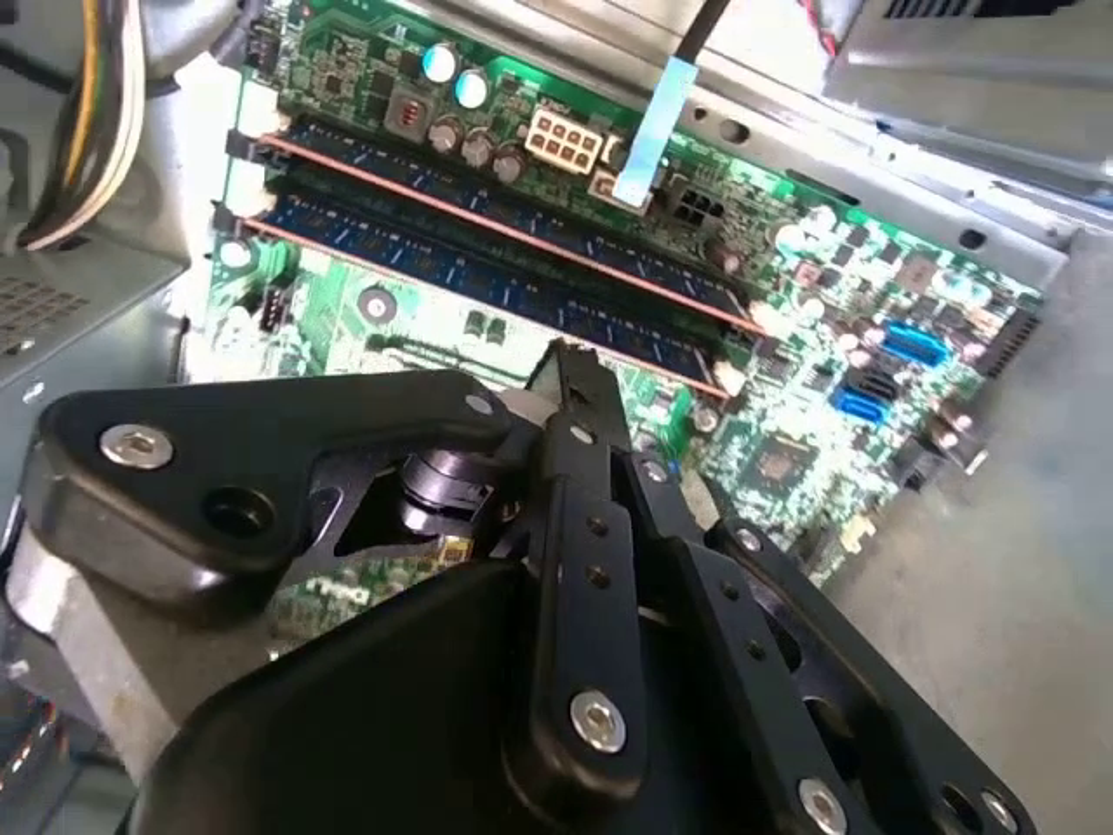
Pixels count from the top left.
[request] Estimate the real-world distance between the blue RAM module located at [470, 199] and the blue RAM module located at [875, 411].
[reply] A string stretched from the blue RAM module located at [470, 199] to the blue RAM module located at [875, 411] would measure 14.7 centimetres.
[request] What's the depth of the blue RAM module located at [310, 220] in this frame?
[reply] The blue RAM module located at [310, 220] is at a depth of 18.3 centimetres.
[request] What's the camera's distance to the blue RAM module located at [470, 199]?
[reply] The distance from the camera to the blue RAM module located at [470, 199] is 17.5 centimetres.
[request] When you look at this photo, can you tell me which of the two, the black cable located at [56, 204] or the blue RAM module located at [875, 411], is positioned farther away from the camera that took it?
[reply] When the black cable located at [56, 204] and the blue RAM module located at [875, 411] are compared by camera distance, the farther is the blue RAM module.
